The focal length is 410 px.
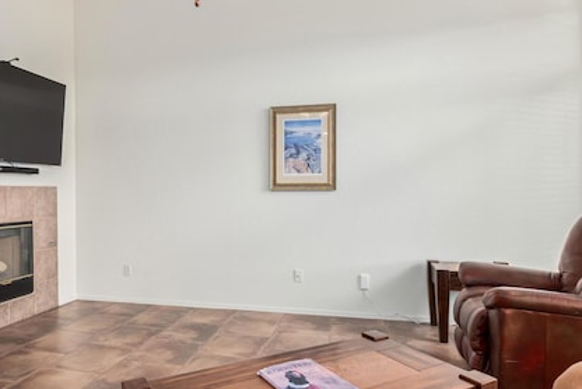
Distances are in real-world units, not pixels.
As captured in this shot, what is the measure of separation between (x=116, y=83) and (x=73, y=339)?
2593mm

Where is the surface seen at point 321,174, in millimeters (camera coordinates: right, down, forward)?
(267, -195, 3967)

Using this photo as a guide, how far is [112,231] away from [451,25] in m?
3.86

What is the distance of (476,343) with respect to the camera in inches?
94.3

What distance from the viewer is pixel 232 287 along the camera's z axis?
13.5ft

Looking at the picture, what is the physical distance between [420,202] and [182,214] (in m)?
2.29

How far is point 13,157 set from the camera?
133 inches

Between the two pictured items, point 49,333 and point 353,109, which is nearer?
point 49,333

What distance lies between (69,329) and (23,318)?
24.4 inches

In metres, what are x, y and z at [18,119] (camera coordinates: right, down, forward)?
(-2.40, -0.66, 3.41)

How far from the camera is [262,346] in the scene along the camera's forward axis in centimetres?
315

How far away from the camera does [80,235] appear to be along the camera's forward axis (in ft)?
14.2

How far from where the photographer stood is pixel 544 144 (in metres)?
3.73

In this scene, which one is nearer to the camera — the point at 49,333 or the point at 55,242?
the point at 49,333

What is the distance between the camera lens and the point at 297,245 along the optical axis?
4.03 metres

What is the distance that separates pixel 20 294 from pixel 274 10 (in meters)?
3.60

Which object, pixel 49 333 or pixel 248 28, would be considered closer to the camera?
pixel 49 333

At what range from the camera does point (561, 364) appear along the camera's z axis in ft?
7.30

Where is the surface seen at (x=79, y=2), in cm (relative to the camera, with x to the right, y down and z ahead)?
(-236, -214, 433)

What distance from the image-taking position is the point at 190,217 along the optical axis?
4.15 m

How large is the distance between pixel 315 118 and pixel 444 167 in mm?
1229
